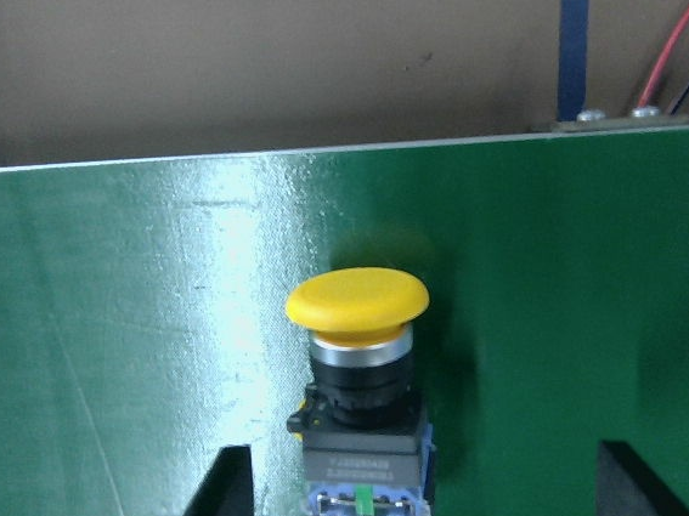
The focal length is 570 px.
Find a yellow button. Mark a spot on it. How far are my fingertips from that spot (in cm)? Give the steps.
Where the fingertips would meet: pixel (420, 455), depth: about 16.0 cm
Yellow button: pixel (356, 307), depth: about 14.8 cm
Forward = object depth - fingertip depth = 14.8 - 16.0 = -1.2 cm
Right of the fingertips: about -1.8 cm
Down from the fingertips: about -4.3 cm
Distance = sqrt(forward^2 + right^2 + down^2) = sqrt((-1.2)^2 + (-1.8)^2 + (-4.3)^2) = 4.8 cm
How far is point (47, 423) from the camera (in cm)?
20.7
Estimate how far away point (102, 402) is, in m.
0.20
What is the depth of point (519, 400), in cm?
17.5
